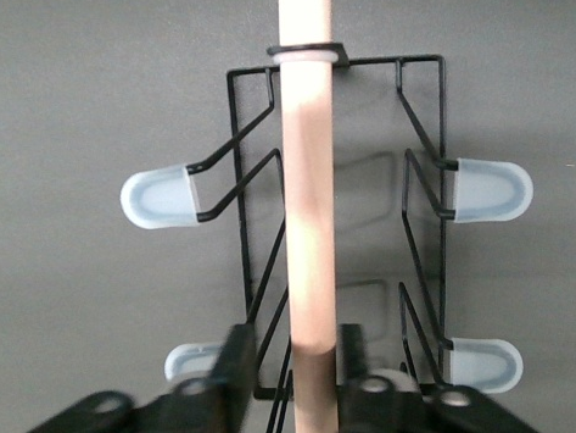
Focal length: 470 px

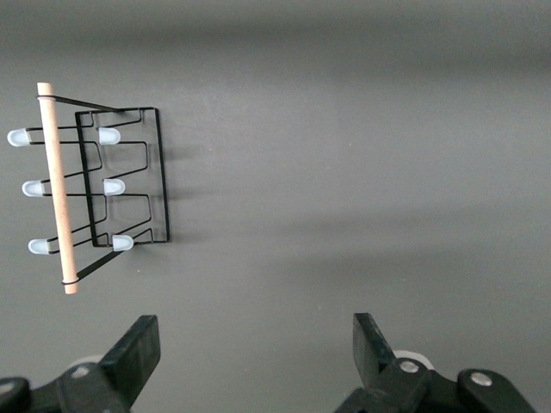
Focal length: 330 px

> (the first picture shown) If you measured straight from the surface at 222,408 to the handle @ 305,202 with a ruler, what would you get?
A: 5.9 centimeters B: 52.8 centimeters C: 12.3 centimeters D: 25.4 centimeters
A
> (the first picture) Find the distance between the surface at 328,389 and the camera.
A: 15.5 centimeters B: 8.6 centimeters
A
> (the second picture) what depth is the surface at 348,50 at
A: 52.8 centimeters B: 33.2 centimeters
A
